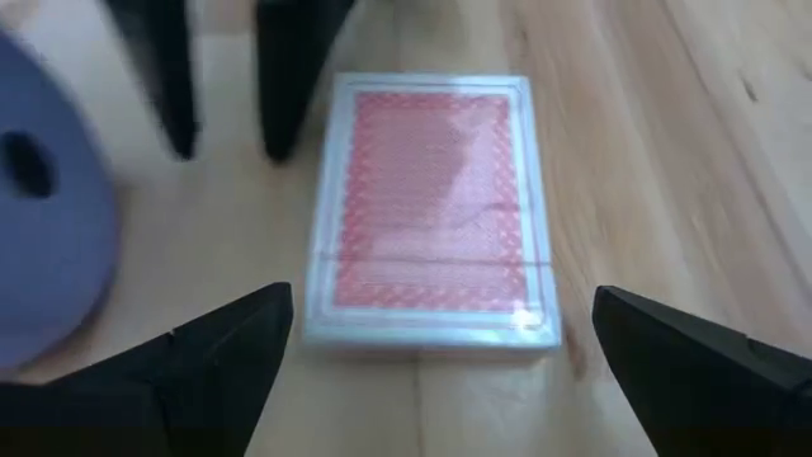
[INFO] object width the pink-backed card deck (inches): 2.7
[INFO] the pink-backed card deck camera depth (inches): 4.8
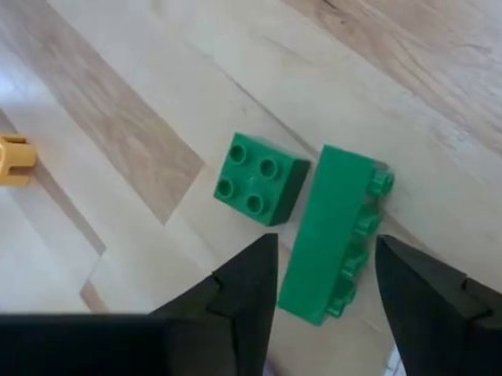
[INFO] object width the square green brick seen at (x=259, y=180) (inches): 1.4
[INFO] the long green brick seen at (x=334, y=251) camera depth (inches): 4.8
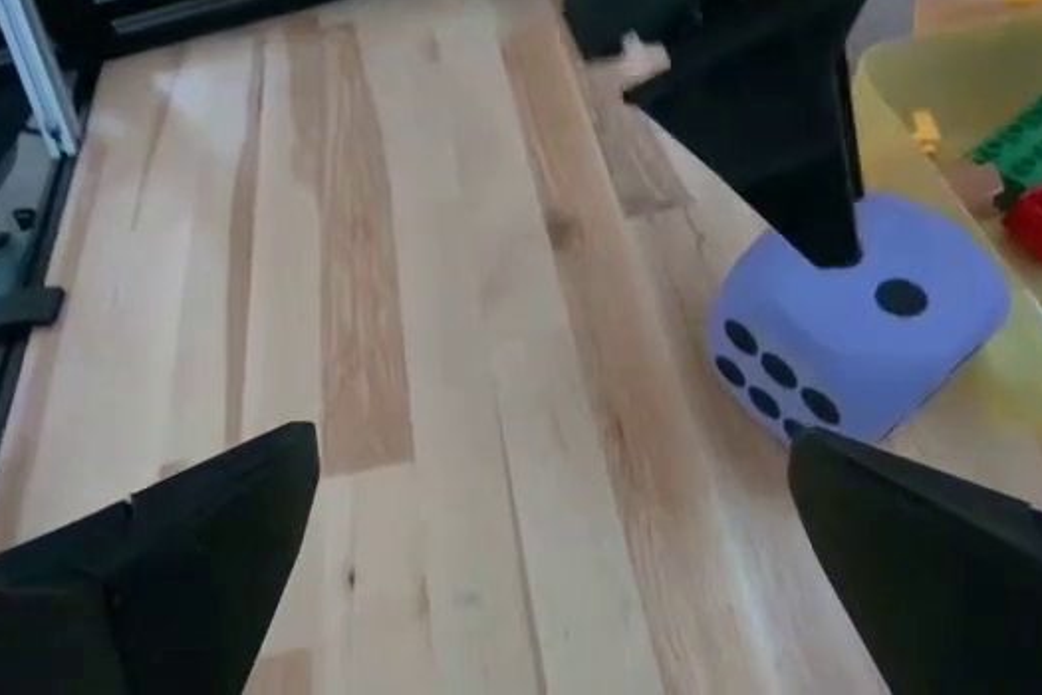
[INFO] object width the die (inches): 4.0
[INFO] the die camera depth (inches): 8.7
